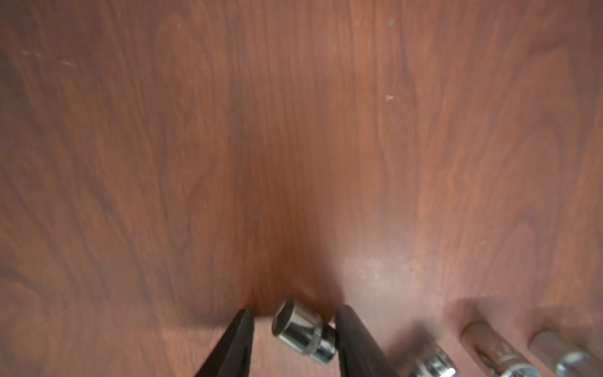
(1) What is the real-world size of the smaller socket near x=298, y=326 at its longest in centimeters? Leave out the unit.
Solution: 2.8
